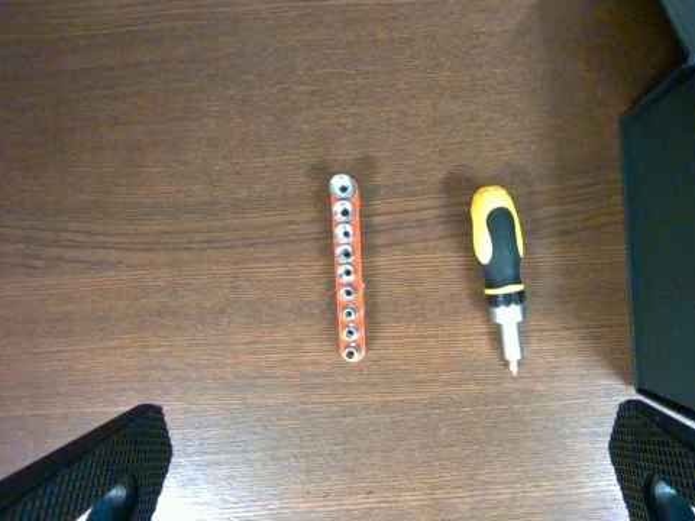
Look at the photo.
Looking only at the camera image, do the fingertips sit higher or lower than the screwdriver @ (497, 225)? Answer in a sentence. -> The fingertips are lower in the camera image.
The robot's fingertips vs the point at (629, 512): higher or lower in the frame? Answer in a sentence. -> In the frame, the robot's fingertips appear higher than the point at (629, 512).
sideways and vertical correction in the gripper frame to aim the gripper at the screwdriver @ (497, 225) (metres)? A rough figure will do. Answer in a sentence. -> Shift 0.06 m to the right and 0.03 m down.
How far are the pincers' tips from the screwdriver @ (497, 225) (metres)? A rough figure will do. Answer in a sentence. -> I'd put it at 0.21 m.
